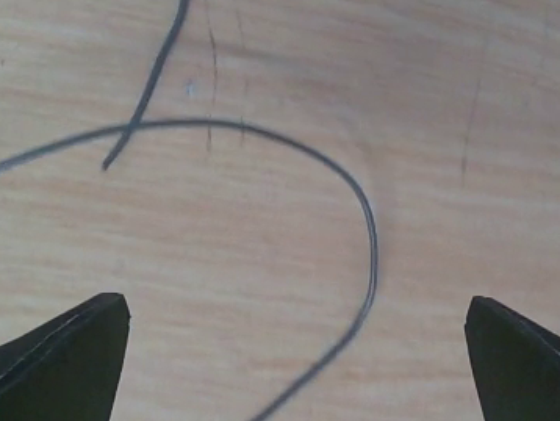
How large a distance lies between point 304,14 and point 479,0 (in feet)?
0.231

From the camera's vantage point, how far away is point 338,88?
23.9 cm

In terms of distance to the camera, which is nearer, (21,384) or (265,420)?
(21,384)

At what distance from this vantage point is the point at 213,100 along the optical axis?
9.38 inches

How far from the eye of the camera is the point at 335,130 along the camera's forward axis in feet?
0.784

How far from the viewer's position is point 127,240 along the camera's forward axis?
237mm

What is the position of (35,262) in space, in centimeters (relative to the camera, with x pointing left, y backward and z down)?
(9.3, -23.6, 2.0)

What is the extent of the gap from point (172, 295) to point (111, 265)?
2.6cm

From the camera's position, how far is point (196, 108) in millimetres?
238

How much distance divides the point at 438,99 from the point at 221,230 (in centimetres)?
10.0

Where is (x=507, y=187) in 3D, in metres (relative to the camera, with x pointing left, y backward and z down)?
(-0.092, -0.240, -0.010)

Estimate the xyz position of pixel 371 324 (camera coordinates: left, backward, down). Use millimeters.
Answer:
(-37, -238, 45)

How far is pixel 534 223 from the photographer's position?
240 millimetres

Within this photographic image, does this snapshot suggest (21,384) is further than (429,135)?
No

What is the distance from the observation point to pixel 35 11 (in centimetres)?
23.7

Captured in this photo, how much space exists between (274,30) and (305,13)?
14 mm

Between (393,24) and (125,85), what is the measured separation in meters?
0.106

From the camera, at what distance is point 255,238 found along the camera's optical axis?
0.238 metres

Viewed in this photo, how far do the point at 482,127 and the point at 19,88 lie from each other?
18.0 centimetres

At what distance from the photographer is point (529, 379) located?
0.104 metres
